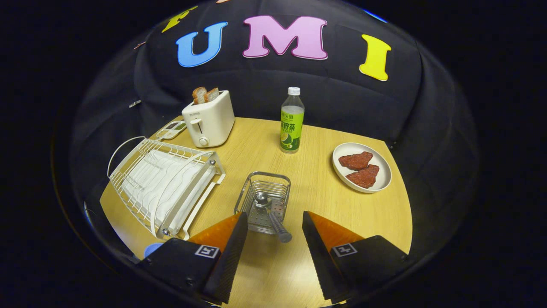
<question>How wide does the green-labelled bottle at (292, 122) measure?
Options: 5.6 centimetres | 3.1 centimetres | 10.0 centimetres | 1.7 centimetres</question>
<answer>5.6 centimetres</answer>
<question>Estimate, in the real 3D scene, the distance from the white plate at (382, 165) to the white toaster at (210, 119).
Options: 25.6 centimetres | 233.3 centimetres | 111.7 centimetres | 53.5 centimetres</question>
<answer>53.5 centimetres</answer>
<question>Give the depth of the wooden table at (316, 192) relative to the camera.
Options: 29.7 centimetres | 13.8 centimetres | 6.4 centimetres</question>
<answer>29.7 centimetres</answer>
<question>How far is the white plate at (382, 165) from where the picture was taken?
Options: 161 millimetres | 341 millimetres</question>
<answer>341 millimetres</answer>
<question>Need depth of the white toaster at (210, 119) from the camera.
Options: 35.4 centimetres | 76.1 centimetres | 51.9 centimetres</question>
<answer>35.4 centimetres</answer>
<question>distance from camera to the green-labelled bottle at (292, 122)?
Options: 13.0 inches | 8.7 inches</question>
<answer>13.0 inches</answer>
